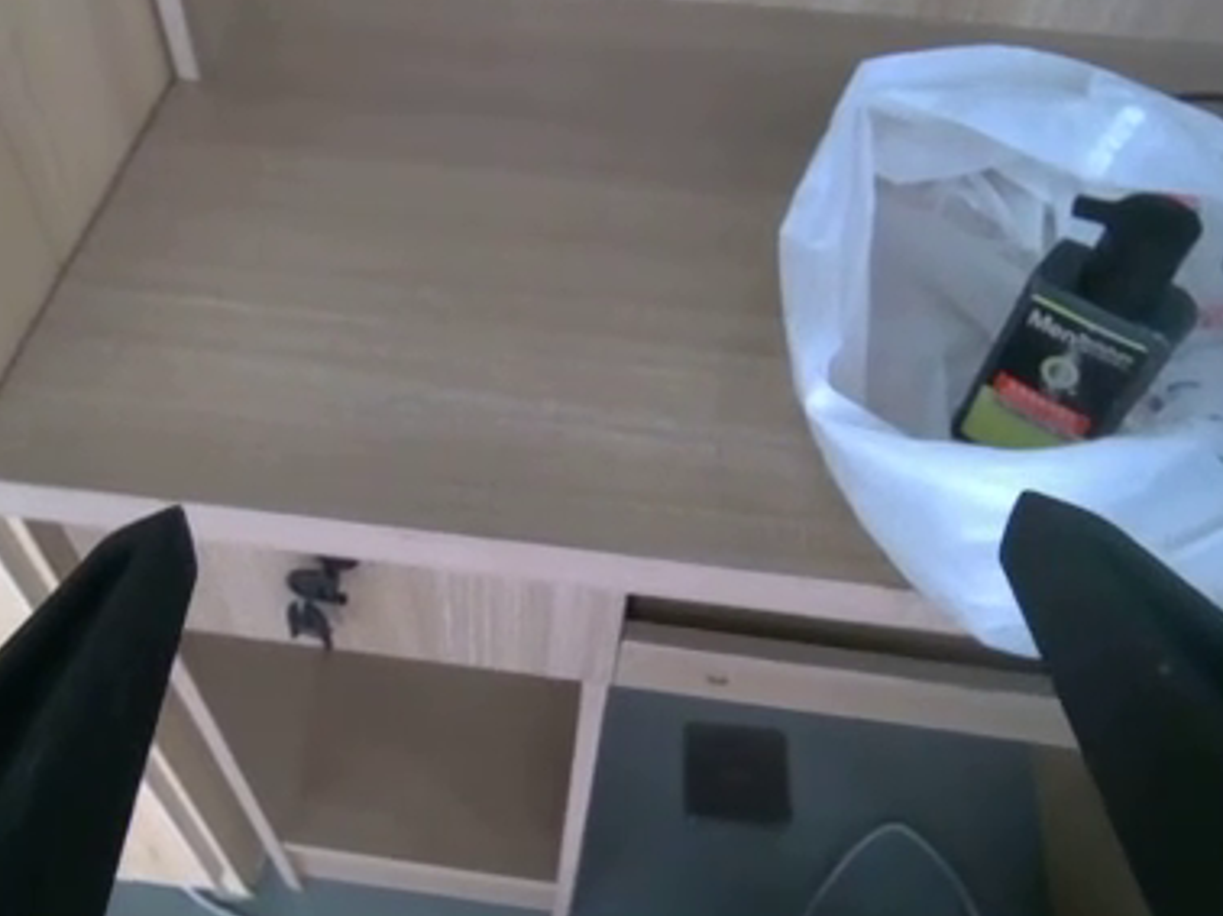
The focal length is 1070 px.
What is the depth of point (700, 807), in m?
1.15
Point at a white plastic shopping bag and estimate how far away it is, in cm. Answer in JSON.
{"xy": [981, 131], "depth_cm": 50.1}
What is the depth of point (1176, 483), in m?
0.41
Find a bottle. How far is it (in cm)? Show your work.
Pixel: (1101, 318)
Opposite edges: (1024, 293), (1157, 373)
Size in pixels = √((1157 - 1024)² + (373 - 293)²) = 155 px
True size ≈ 6.1 cm
Distance from the camera = focal length · true size / size in pixels = 1070 · 6.1 / 155 = 42.1 cm
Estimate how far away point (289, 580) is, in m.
0.52
